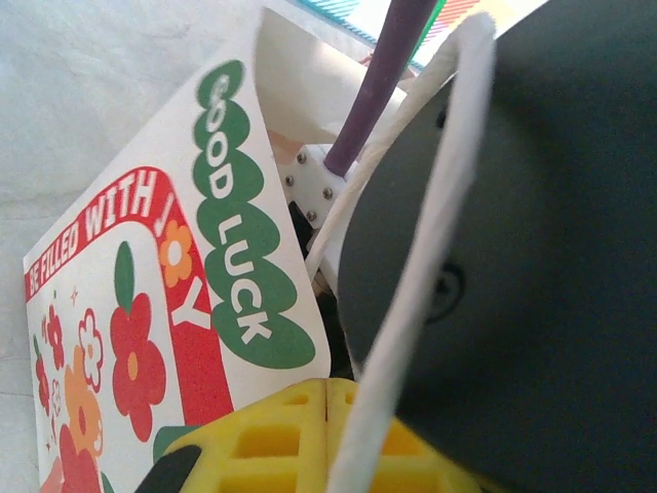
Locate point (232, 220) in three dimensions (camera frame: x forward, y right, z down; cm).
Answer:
(12.1, -2.7, -0.8)

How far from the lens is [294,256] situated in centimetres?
10.9

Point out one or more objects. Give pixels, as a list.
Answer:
- white cord handle (431, 257)

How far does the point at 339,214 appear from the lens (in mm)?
120

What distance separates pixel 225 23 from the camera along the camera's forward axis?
47.7cm

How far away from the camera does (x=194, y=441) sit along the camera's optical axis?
2.53 inches

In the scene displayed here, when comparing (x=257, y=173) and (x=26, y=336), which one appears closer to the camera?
(x=257, y=173)

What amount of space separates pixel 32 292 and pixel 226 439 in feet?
0.879

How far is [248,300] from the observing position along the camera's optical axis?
114mm

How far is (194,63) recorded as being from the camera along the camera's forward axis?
16.99 inches

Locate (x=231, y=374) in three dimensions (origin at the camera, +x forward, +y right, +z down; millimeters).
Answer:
(115, -26, 36)

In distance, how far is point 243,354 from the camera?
0.369 ft

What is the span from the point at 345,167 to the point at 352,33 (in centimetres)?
62.4

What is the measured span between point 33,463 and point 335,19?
2.209 ft

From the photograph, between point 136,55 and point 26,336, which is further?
point 136,55

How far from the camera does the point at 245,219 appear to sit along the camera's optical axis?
4.65 inches

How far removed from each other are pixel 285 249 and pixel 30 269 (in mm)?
247
